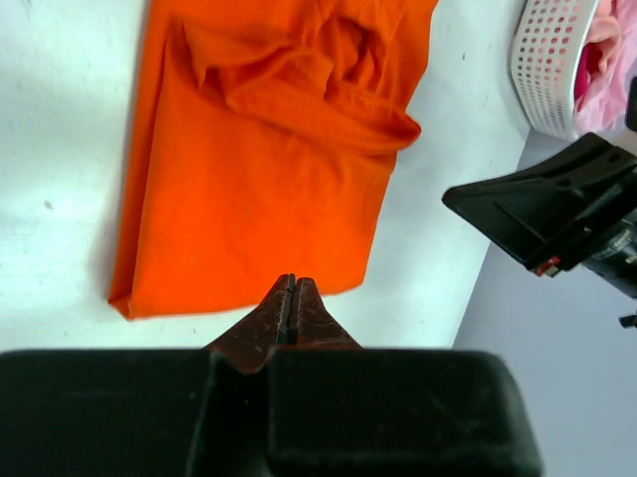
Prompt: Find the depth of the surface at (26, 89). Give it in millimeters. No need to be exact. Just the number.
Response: 154

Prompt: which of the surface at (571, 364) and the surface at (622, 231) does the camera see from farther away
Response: surface at (571, 364)

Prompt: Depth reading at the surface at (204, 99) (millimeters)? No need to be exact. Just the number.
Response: 202

